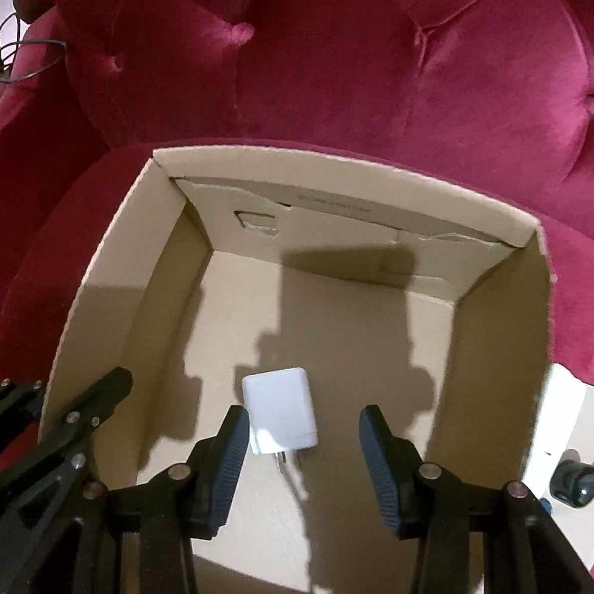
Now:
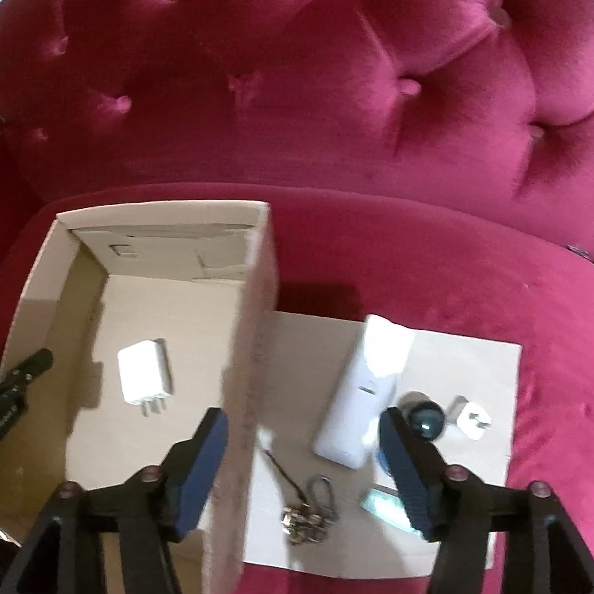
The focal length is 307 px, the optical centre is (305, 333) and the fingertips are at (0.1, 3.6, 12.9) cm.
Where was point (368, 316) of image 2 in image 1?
[553, 365]
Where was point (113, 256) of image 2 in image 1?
[235, 227]
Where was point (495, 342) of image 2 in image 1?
out of view
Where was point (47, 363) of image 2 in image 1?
[124, 390]
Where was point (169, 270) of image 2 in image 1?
[322, 261]
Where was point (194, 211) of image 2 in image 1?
[428, 195]
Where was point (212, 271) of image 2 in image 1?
[390, 276]
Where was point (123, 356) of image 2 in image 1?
[254, 386]
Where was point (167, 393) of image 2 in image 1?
[313, 441]
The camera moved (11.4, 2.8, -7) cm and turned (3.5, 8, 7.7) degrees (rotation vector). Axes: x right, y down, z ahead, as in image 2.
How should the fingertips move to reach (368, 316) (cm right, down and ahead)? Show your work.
In image 1: (553, 365)
Lens distortion: too large to triangulate
Depth: about 27.8 cm
Right of the camera = (x - centre x) * depth / focal length = (368 - 305) * 27.8 / 307 = 5.7 cm
Down from the camera = (y - centre y) * depth / focal length = (316 - 333) * 27.8 / 307 = -1.5 cm
From the fingertips = (right, down, depth) - fingertips = (5.7, -1.5, 27.8) - (0.1, 3.6, 12.9) = (5.6, -5.1, 14.9) cm
If I closed now, would that point be between the fingertips? no
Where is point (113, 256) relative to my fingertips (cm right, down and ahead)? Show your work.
In image 1: (235, 227)
Lens distortion: too large to triangulate
Depth: about 26.6 cm
Right of the camera: about -19.9 cm
Down from the camera: about -8.0 cm
From the fingertips = (right, down, depth) - fingertips = (-19.9, -8.0, 26.6) - (0.1, 3.6, 12.9) = (-20.0, -11.6, 13.7) cm
If I closed now, would that point be between the fingertips? no
